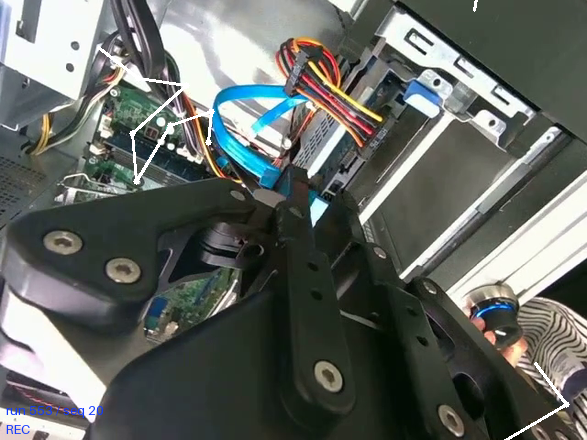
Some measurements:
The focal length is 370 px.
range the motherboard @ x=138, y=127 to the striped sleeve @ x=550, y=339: 80.0 cm.
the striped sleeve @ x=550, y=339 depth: 69.3 cm.
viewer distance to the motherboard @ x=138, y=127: 31.8 cm.
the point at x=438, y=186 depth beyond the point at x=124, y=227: 17.9 cm.
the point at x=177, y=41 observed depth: 29.7 cm.
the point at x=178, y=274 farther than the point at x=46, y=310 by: 3.5 cm.
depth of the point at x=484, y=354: 9.5 cm.
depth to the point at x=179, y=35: 29.4 cm.
